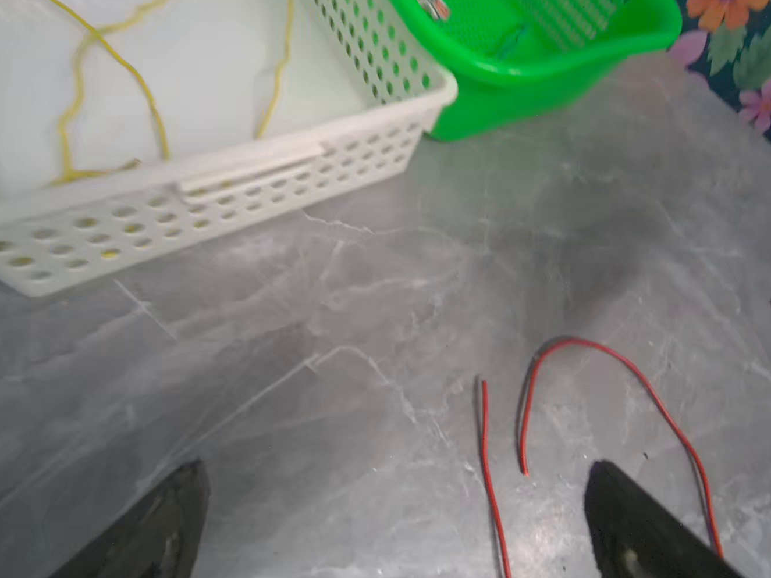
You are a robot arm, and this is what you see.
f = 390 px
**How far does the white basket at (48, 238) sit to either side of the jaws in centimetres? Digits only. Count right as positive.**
-15.9

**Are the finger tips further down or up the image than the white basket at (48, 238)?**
down

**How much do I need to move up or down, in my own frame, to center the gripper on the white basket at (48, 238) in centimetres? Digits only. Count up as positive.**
+1.8

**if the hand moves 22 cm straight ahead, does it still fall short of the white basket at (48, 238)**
nope

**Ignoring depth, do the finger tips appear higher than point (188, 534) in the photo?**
yep

